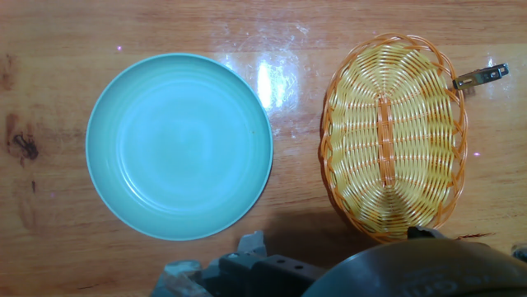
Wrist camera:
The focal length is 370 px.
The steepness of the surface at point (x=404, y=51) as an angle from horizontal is 48 degrees.
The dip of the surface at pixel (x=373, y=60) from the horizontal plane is 38 degrees.
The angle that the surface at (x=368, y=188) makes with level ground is 10 degrees.
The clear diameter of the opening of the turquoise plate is 7 inches.
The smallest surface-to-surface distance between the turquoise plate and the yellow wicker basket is 2 inches.
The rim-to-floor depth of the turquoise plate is 1 inch.
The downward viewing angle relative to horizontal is 89 degrees.
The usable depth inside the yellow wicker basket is 1 inch.
